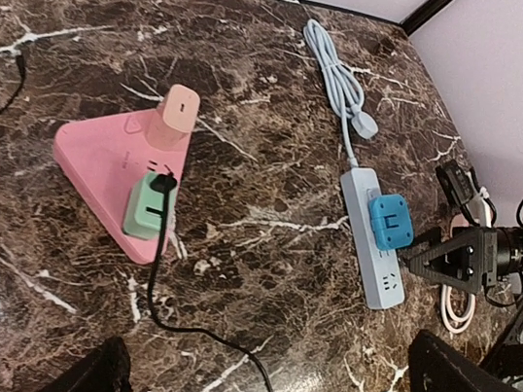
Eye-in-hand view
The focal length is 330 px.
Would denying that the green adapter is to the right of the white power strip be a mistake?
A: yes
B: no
B: no
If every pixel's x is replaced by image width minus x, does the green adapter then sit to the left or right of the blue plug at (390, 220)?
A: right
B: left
A: right
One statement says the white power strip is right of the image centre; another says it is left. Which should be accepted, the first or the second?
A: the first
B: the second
A: the first
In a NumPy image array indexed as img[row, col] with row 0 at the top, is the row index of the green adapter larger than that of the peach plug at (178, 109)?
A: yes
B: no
A: yes
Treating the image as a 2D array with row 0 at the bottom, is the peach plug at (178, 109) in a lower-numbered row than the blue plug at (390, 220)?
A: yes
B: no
B: no
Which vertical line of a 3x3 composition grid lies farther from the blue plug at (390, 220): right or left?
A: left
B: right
A: left
